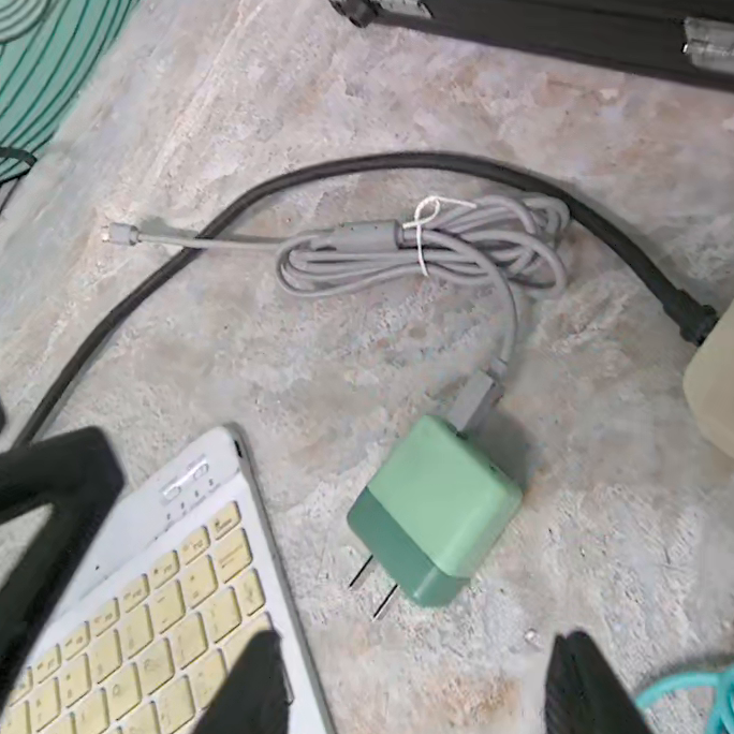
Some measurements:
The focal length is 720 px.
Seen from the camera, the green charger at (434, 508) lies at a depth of 23.4 centimeters.
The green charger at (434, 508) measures 4.3 centimeters across.
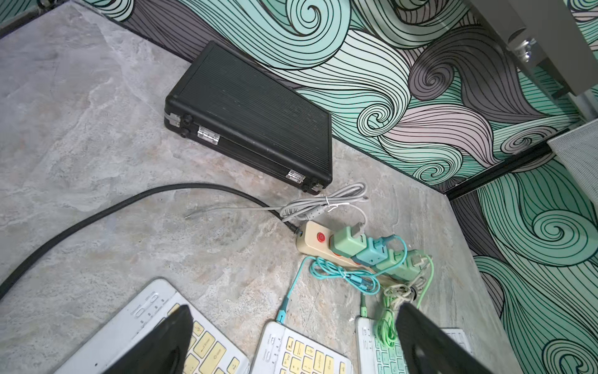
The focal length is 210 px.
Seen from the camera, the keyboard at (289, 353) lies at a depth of 27.9 centimeters.
